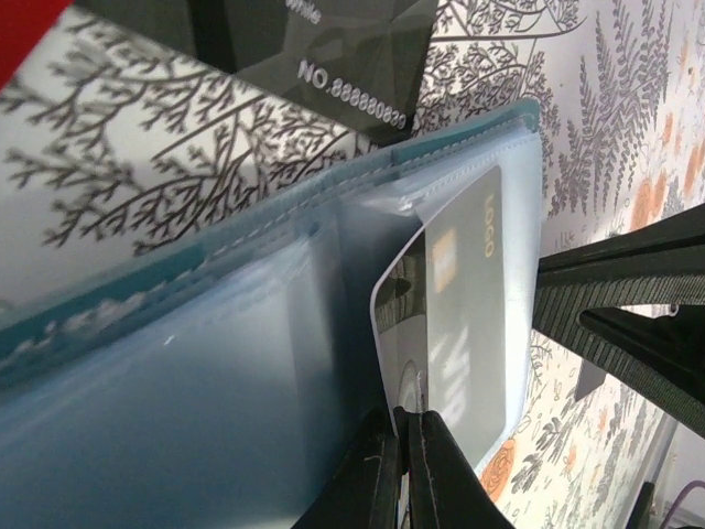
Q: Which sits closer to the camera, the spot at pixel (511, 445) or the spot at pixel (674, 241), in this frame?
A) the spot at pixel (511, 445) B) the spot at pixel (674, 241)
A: B)
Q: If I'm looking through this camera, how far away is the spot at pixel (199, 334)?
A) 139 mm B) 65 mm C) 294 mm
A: B)
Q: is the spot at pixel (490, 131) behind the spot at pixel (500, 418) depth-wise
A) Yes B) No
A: B)
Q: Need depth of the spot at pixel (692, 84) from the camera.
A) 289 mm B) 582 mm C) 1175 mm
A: A)
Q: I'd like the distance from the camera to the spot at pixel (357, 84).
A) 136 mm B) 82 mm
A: B)
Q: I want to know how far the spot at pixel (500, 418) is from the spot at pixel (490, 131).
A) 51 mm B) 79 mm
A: B)
